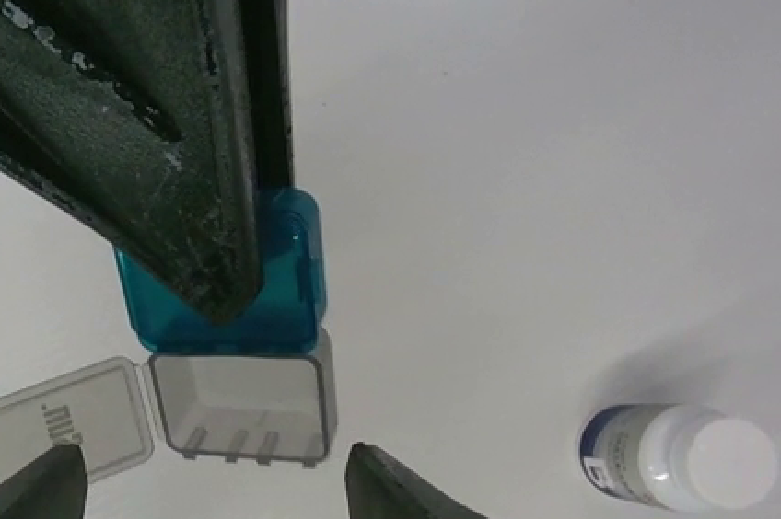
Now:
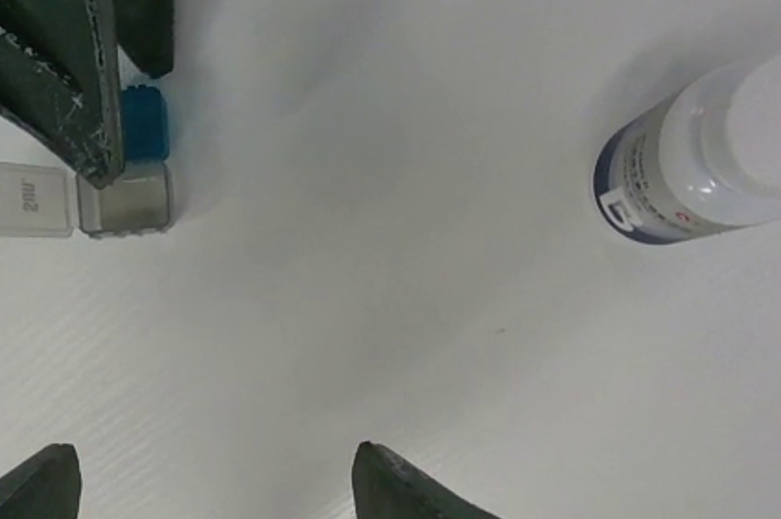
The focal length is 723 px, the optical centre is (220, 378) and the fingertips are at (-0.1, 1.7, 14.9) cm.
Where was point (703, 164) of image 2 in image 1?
[666, 464]
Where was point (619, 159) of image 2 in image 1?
[605, 439]
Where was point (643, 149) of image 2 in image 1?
[626, 444]
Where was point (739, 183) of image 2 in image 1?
[689, 489]
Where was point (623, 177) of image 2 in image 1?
[606, 454]
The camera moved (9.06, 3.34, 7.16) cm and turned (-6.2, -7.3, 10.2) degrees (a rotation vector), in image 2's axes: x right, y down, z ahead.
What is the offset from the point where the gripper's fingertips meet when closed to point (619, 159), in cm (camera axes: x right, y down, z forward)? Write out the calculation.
Match in image 1: (605, 439)
Lens distortion: small
Without the rotation = (605, 439) rotated by (6.2, 7.3, -10.2) degrees = (731, 279)
Parallax in y = 279 − 159 = 120 px
Pixels from centre = 279 − 378 = -99 px
Depth = (focal length × move down − pixels from centre × move ahead) / parallax = (723 × 3.34 − (-99) × 7.16) / 120 = (2414.82 − (-708.84)) / 120 = 3123.66 / 120 = 26.0 cm
Right of the camera ≈ 14.6 cm
Down from the camera ≈ -8.0 cm
Offset = (right, down, depth) − fingertips = (14.6, -8.0, 26.0) − (-0.1, 1.7, 14.9) = (14.7, -9.7, 11.1) cm
Would closing now pinch that exact spot? no
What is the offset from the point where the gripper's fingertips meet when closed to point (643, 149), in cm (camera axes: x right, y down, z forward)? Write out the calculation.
Match in image 1: (626, 444)
Lens distortion: small
Without the rotation = (626, 444) rotated by (6.2, 7.3, -10.2) degrees = (756, 280)
Parallax in y = 280 − 149 = 131 px
Pixels from centre = 280 − 378 = -98 px
Depth = (focal length × move down − pixels from centre × move ahead) / parallax = (723 × 3.34 − (-98) × 7.16) / 131 = (2414.82 − (-701.68)) / 131 = 3116.5 / 131 = 23.8 cm
Right of the camera ≈ 14.2 cm
Down from the camera ≈ -7.6 cm
Offset = (right, down, depth) − fingertips = (14.2, -7.6, 23.8) − (-0.1, 1.7, 14.9) = (14.3, -9.3, 8.9) cm
Would closing now pinch that exact spot? no
